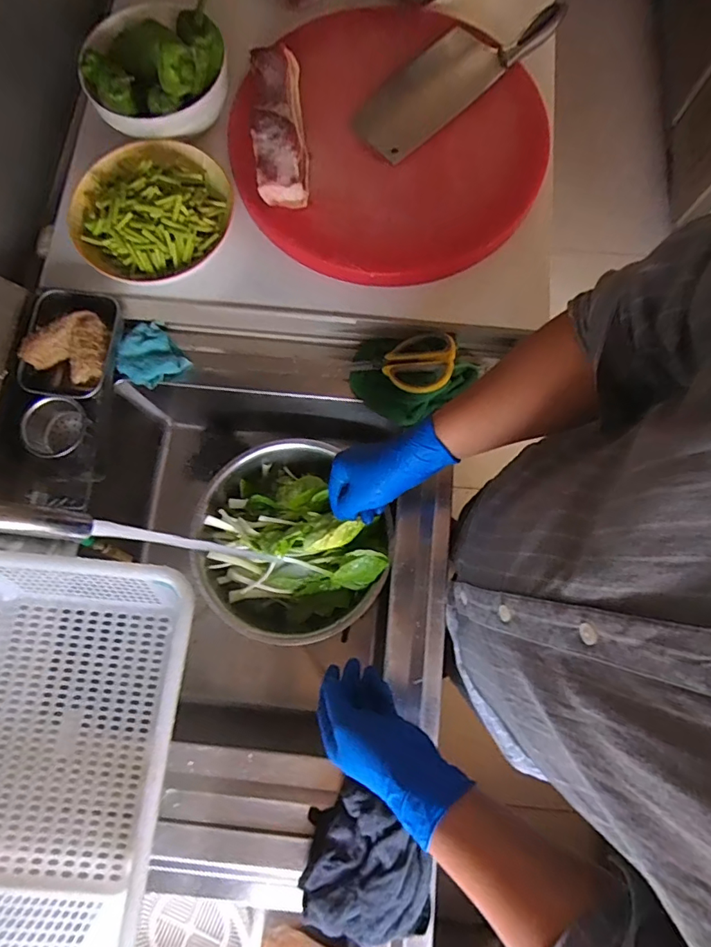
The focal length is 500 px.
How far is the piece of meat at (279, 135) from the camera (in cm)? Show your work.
Endpoints: (269, 46), (286, 209)
True span ≈ 20.0 cm
Span in the image = √((286 - 269)² + (209 - 46)²) = 164 px
Depth = focal length · true span / span in the image = 500 · 20.0 / 164 = 61.0 cm
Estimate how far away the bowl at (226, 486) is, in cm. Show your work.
Endpoints: (291, 440), (291, 646)
True span ≈ 30.4 cm
Span in the image = 646 - 440 = 206 px
Depth = focal length · true span / span in the image = 500 · 30.4 / 206 = 73.8 cm
